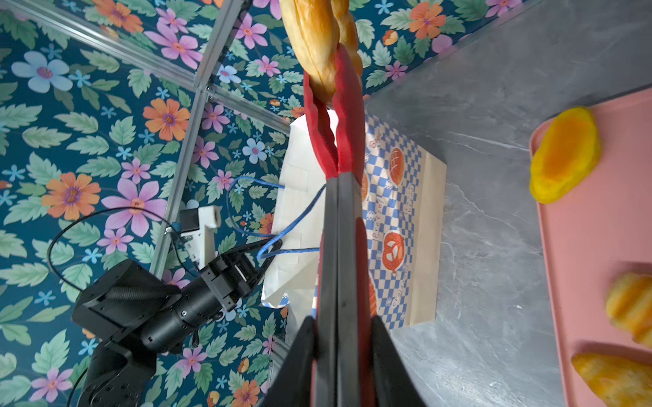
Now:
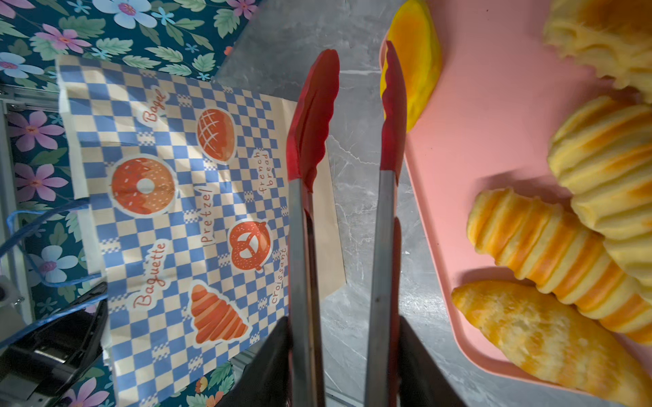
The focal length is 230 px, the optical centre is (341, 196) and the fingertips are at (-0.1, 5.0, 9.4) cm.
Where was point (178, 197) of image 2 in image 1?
[367, 200]
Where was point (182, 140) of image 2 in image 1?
[382, 163]
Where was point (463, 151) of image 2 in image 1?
[606, 234]
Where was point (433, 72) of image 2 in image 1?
[593, 163]
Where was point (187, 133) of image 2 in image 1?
[385, 160]
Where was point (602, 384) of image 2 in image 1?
out of view
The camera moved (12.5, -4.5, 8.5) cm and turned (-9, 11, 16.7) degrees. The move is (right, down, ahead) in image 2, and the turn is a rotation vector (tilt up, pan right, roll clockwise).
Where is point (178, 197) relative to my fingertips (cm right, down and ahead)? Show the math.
Same point in image 1: (367, 200)
Lens distortion: small
Corrected for the turn = (367, 200) rotated by (9, -11, -16.7) degrees = (318, 163)
Parallax in x = 318 - 178 = 140 px
Pixels from centre = 318 - 341 = -23 px
Depth = (focal length × move right - pixels from centre × move ahead) / parallax = (230 × 12.5 - (-23) × 8.5) / 140 = (2875 - (-195.5)) / 140 = 3070.5 / 140 = 21.9 cm
Right of the camera = (x - centre x) × depth / focal length = (178 - 341) × 21.9 / 230 = -15.5 cm
Down from the camera = (y - centre y) × depth / focal length = (197 - 196) × 21.9 / 230 = 0.1 cm
Offset = (right, down, depth) - fingertips = (-15.5, 0.1, 21.9) - (-0.1, 5.0, 9.4) = (-15.4, -4.9, 12.5) cm
Between the fingers? no
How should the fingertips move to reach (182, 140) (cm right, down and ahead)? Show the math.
Same point in image 1: (382, 163)
Lens distortion: small
Corrected for the turn = (382, 163) rotated by (9, -11, -16.7) degrees = (322, 122)
Parallax in x = 322 - 182 = 140 px
Pixels from centre = 322 - 341 = -19 px
Depth = (focal length × move right - pixels from centre × move ahead) / parallax = (230 × 12.5 - (-19) × 8.5) / 140 = (2875 - (-161.5)) / 140 = 3036.5 / 140 = 21.7 cm
Right of the camera ≈ -15.1 cm
Down from the camera ≈ -5.0 cm
Offset = (right, down, depth) - fingertips = (-15.1, -5.0, 21.7) - (-0.1, 5.0, 9.4) = (-15.0, -10.0, 12.3) cm
Between the fingers? no
